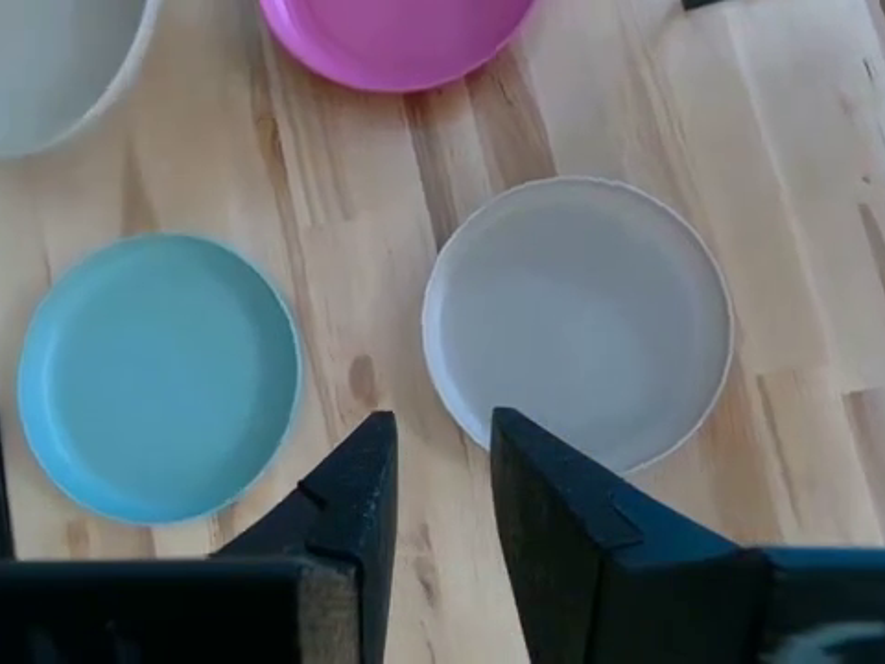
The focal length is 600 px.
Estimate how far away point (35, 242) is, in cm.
41.7
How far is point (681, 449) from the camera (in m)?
0.37
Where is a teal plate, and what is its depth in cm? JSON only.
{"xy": [159, 371], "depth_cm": 39.8}
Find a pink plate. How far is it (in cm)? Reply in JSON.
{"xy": [380, 45], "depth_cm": 40.9}
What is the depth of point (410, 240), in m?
0.40
